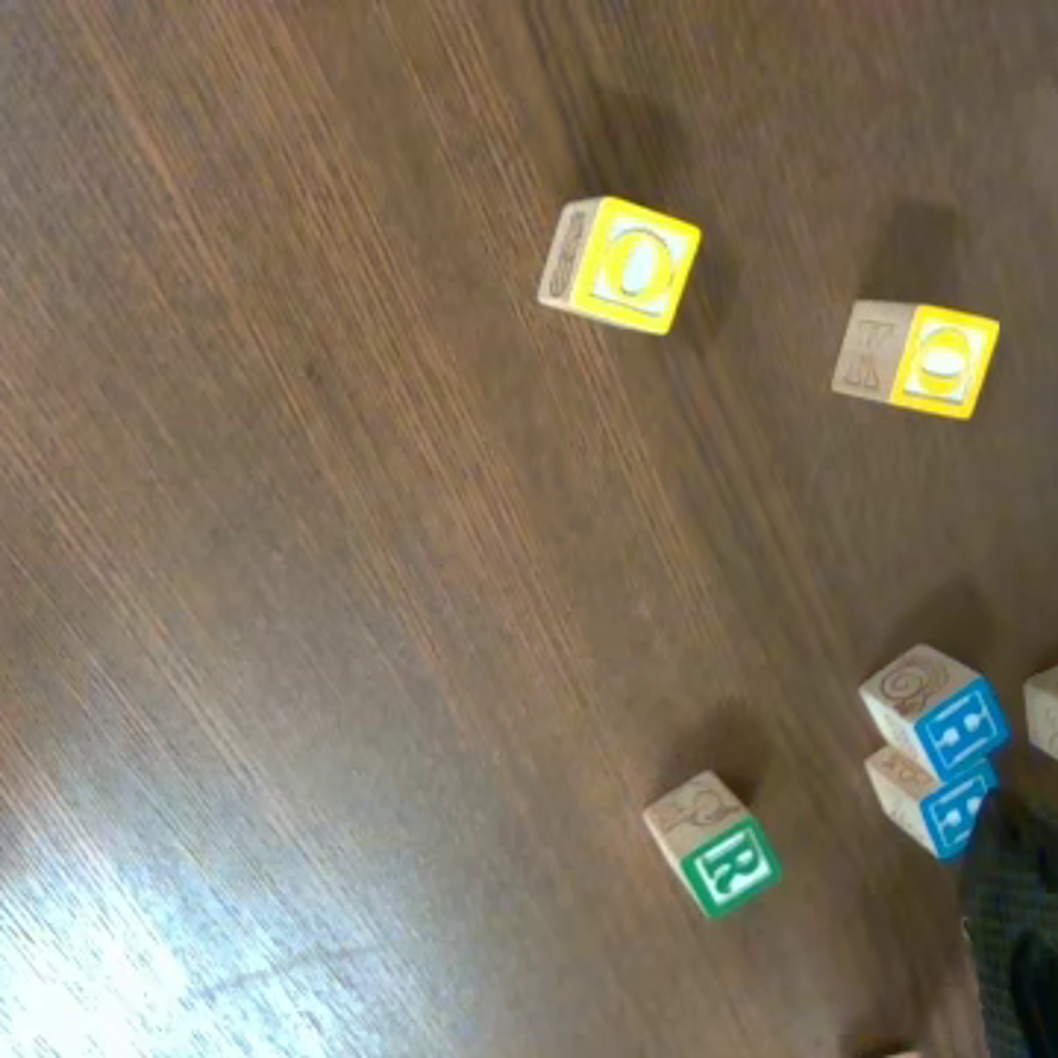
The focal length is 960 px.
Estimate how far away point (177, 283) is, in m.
0.265
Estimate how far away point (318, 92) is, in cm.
25.9
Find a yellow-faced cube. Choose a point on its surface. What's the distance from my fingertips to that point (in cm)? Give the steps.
Where the fingertips would meet: at (426, 868), depth ~ 9.5 cm
Yellow-faced cube: at (621, 260), depth ~ 25.7 cm
Forward = object depth - fingertip depth = 25.7 - 9.5 = 16.2 cm
Right of the fingertips ~ 5.1 cm
Down from the fingertips ~ -10.7 cm
Distance = sqrt(forward**2 + right**2 + down**2) = sqrt(16.2**2 + 5.1**2 + (-10.7)**2) = 20.1 cm
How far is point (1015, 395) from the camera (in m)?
0.330
